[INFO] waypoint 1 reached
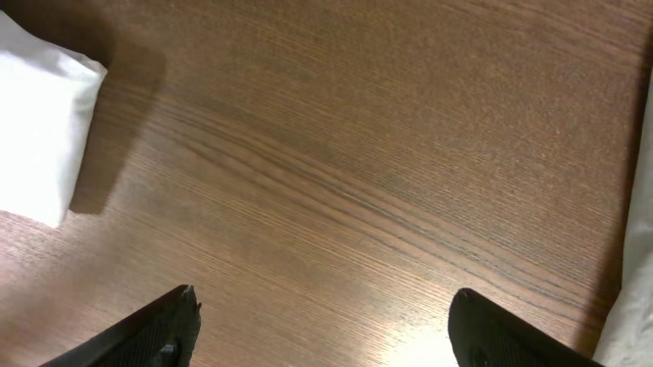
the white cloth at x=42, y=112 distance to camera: 239 mm.
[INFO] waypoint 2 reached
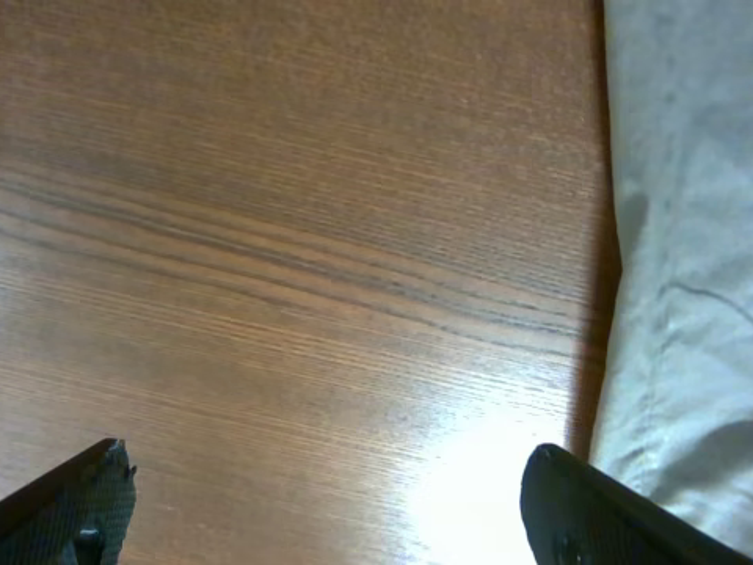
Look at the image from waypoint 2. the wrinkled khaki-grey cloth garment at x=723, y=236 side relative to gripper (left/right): Right.
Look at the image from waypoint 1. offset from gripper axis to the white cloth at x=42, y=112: Left 206 mm; up 18 mm.
